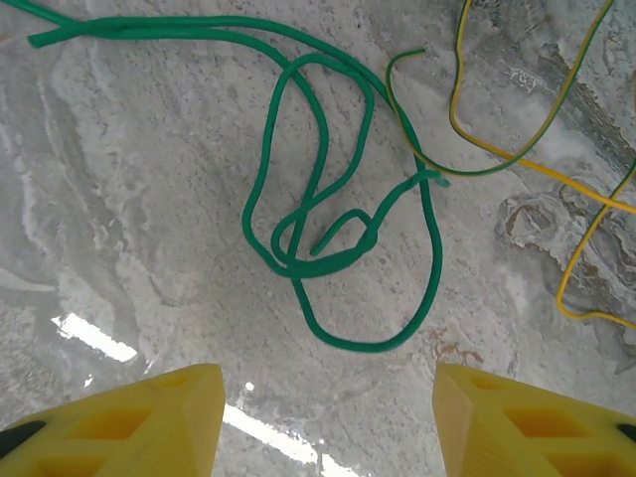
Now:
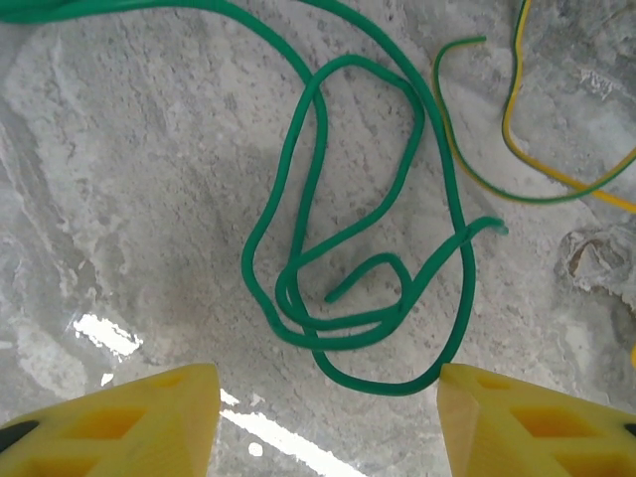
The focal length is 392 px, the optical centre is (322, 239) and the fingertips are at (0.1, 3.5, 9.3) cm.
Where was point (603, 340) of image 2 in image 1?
[536, 288]
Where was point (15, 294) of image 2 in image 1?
[57, 246]
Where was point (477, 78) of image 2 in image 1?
[428, 73]
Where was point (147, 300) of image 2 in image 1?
[164, 252]
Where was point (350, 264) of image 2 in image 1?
[329, 222]
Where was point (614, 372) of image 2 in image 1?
[546, 314]
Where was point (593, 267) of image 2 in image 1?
[526, 228]
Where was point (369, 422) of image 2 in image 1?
[345, 357]
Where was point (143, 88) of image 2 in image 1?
[162, 80]
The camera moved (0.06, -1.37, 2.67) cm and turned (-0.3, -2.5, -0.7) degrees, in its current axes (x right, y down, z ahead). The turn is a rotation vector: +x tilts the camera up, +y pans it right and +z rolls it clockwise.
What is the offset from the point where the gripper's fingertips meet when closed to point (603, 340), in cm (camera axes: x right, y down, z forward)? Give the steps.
Match in image 1: (536, 288)
Lens distortion: small
Corrected for the turn = (536, 288) rotated by (0.3, 2.5, 0.7) degrees = (558, 290)
Disparity in y = 290 - 340 = -50 px
Pixels from centre = 290 - 239 = 51 px
Depth = (focal length · move down - pixels from centre · move ahead) / disparity = (392 · (-1.37) - 51 · 2.67) / (-50) = (-537.04 - 136.17) / (-50) = -673.21 / (-50) = 13.5 cm
Right of the camera = (x - centre x) · depth / focal length = (603 - 322) · 13.5 / 392 = 9.7 cm
Down from the camera = (y - centre y) · depth / focal length = (340 - 239) · 13.5 / 392 = 3.5 cm
Offset = (right, down, depth) - fingertips = (9.7, 3.5, 13.5) - (0.1, 3.5, 9.3) = (9.6, 0.0, 4.2) cm
Would the fingertips close on that exact spot? no
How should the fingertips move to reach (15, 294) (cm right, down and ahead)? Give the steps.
Match in image 1: (57, 246)
Lens distortion: small
Corrected for the turn = (57, 246) rotated by (0.3, 2.5, 0.7) degrees = (81, 241)
Disparity in x = 81 - 15 = 66 px
Pixels from centre = 81 - 322 = -241 px
Depth = (focal length · move right - pixels from centre · move ahead) / disparity = (392 · 0.06 - (-241) · 2.67) / 66 = (23.52 - (-643.47)) / 66 = 666.99 / 66 = 10.1 cm
Right of the camera ≈ -8.1 cm
Down from the camera ≈ 1.5 cm
Offset = (right, down, depth) - fingertips = (-8.1, 1.5, 10.1) - (0.1, 3.5, 9.3) = (-8.2, -2.0, 0.8) cm
Would the fingertips close on that exact spot? no
